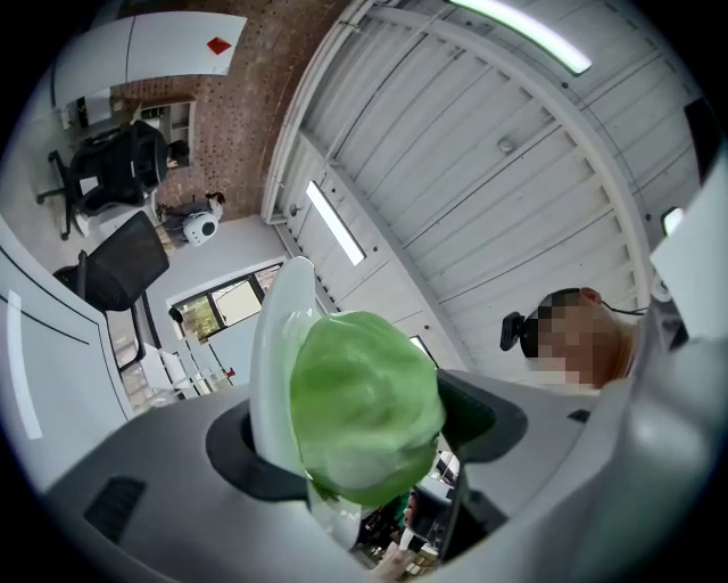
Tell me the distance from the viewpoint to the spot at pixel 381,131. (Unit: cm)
about 140cm
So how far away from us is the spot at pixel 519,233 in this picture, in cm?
about 106cm
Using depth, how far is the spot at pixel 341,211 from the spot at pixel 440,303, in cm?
about 170cm
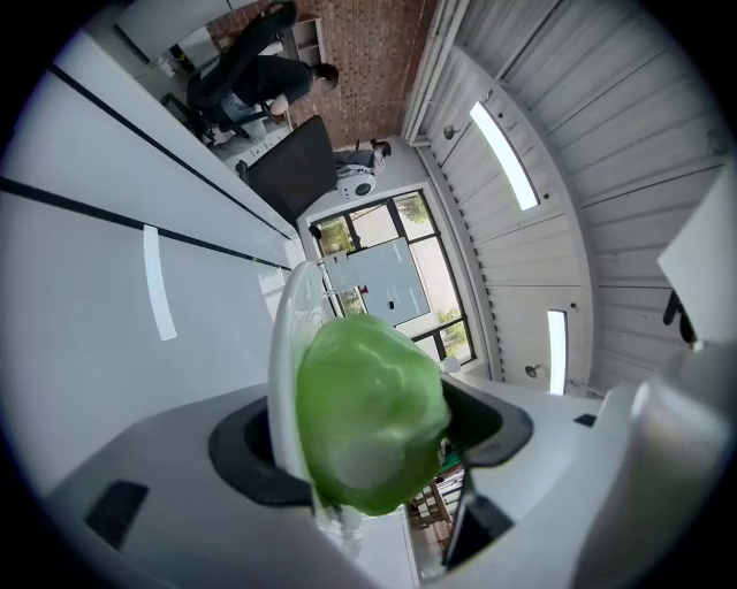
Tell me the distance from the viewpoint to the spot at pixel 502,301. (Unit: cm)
about 232cm
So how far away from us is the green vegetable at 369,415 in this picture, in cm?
about 7cm
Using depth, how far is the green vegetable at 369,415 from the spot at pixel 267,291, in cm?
about 20cm
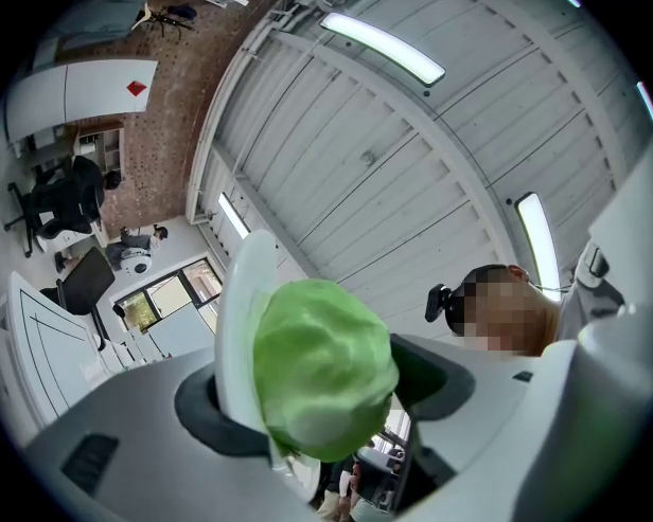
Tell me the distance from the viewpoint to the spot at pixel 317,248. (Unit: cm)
about 198cm
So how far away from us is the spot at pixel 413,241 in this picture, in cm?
about 143cm
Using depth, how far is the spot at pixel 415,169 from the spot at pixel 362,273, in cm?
about 120cm
